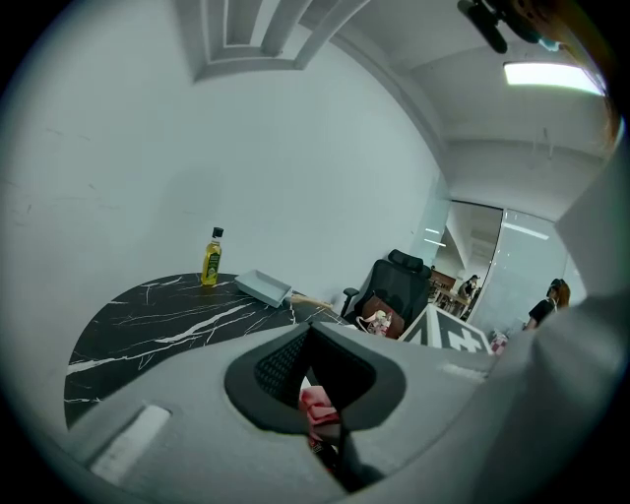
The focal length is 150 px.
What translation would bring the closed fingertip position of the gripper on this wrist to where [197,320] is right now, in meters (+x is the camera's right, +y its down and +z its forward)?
(-0.300, 0.130, 0.195)

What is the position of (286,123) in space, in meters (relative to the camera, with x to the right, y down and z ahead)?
(-0.140, -0.728, 0.703)

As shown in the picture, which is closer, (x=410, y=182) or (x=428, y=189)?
(x=410, y=182)

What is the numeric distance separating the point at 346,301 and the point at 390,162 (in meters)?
1.267

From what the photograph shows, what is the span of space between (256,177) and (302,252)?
544 mm

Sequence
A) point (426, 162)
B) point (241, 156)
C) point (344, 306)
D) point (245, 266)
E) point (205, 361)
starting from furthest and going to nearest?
point (426, 162) → point (344, 306) → point (245, 266) → point (241, 156) → point (205, 361)

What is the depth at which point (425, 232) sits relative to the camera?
175.2 cm

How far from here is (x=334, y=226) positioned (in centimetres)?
104.8

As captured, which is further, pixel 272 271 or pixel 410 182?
pixel 410 182

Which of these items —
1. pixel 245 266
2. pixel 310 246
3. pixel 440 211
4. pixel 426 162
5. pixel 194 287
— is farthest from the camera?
pixel 440 211

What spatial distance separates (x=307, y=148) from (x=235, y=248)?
2.411ft

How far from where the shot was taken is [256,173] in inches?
28.83

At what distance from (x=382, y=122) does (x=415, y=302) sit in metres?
1.642

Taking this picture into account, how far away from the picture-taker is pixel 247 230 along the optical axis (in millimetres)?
804

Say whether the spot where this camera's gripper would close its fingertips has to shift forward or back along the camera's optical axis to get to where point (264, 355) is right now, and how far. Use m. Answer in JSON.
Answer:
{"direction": "back", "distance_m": 0.048}

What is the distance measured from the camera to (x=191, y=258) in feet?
2.305

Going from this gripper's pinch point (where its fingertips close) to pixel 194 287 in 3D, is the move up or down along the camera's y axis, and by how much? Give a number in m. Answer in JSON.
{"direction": "down", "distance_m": 0.075}

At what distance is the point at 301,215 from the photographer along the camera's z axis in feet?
3.003

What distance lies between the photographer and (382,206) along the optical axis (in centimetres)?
121.8

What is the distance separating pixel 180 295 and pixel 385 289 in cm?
147.2

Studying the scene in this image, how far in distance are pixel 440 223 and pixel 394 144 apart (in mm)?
1633

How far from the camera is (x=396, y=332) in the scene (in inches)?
38.82

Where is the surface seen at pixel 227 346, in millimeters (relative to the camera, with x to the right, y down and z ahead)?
(-45, 52, 65)

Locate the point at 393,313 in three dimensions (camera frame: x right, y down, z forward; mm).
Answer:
(673, 529, 1077)

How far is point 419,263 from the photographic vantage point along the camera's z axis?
1.249 metres

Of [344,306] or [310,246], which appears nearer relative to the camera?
[310,246]

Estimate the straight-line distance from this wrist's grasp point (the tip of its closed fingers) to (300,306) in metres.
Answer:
0.507
